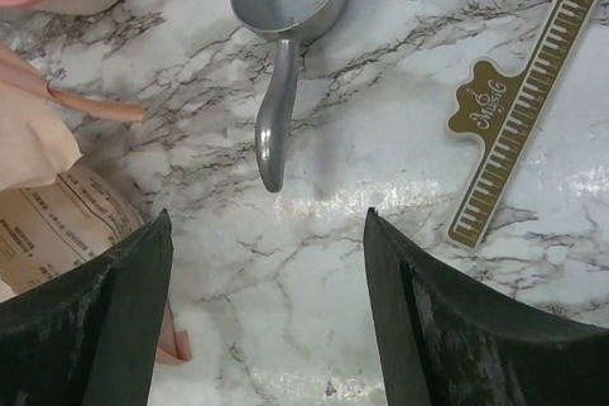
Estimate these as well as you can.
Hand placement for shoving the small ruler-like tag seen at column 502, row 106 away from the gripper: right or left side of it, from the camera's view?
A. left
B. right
A. left
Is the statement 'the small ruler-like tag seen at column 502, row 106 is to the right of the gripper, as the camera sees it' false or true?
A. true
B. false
A. true
